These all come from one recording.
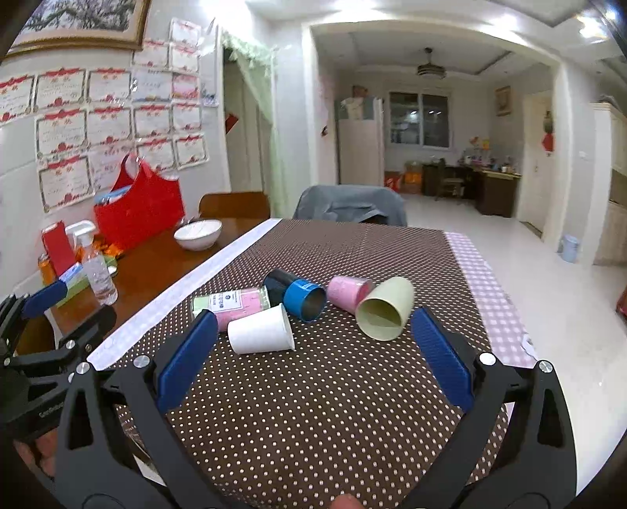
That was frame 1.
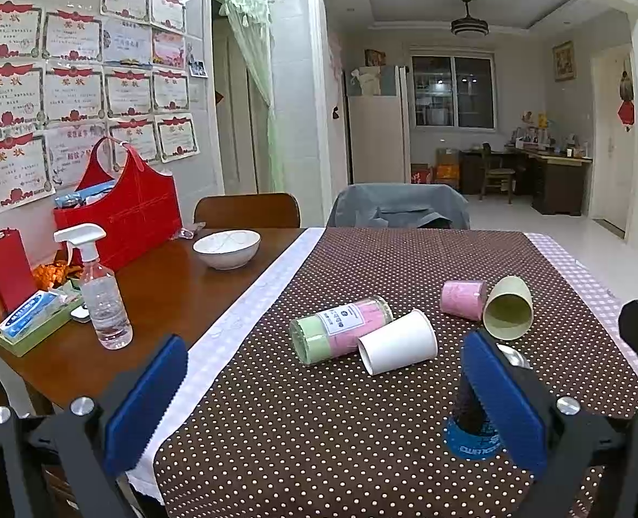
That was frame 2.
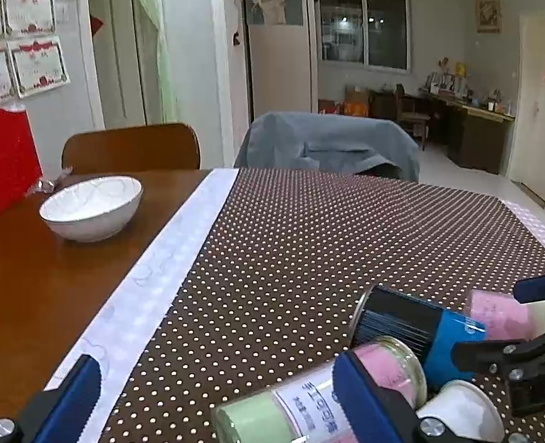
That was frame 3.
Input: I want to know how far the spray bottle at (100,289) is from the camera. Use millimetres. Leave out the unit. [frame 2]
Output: 458
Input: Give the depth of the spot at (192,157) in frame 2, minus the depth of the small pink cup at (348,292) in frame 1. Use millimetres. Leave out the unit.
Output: 1074
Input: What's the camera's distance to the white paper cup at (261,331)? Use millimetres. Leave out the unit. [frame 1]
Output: 315
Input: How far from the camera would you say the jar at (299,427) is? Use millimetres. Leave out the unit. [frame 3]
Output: 158
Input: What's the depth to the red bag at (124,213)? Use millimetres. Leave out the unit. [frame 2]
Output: 820
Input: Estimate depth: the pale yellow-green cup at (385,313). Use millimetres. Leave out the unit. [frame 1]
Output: 386
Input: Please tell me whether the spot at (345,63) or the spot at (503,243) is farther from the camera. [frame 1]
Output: spot at (345,63)
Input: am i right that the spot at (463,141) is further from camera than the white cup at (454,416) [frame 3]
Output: yes
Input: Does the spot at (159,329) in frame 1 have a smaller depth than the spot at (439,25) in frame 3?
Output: yes
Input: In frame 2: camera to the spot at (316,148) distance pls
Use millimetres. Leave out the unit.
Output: 2509
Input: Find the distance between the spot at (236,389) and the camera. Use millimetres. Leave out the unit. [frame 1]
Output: 267
